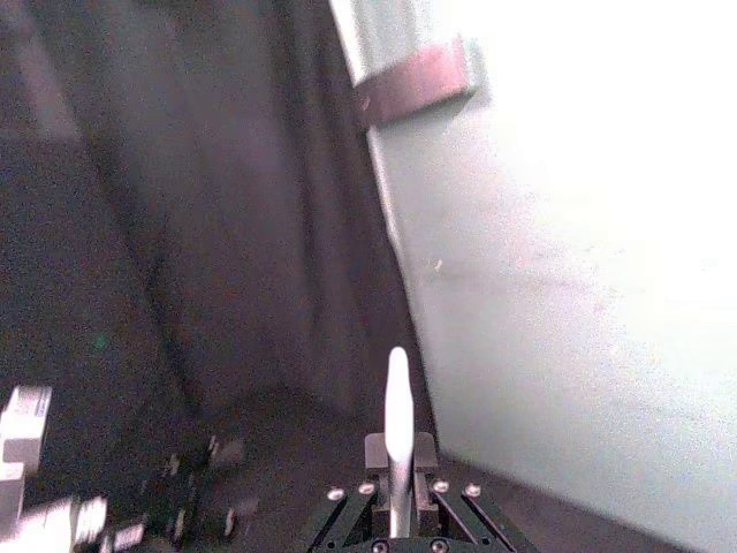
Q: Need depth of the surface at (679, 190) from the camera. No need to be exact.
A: approximately 57 cm
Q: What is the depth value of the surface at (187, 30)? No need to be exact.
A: approximately 79 cm
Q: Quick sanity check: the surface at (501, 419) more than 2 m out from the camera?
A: nope
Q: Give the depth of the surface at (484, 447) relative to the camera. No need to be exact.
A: approximately 96 cm
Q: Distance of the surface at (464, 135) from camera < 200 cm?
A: yep
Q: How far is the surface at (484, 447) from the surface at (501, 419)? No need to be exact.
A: approximately 10 cm
